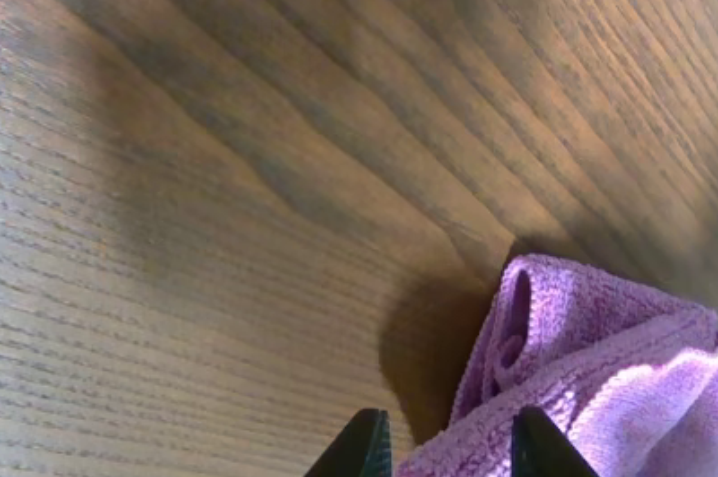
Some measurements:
would 1in of forward travel leave the gripper short of the purple cloth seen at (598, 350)
Yes.
Work out how far left or right the purple cloth is from the claw. A rough figure will do.
Just about 2in right.
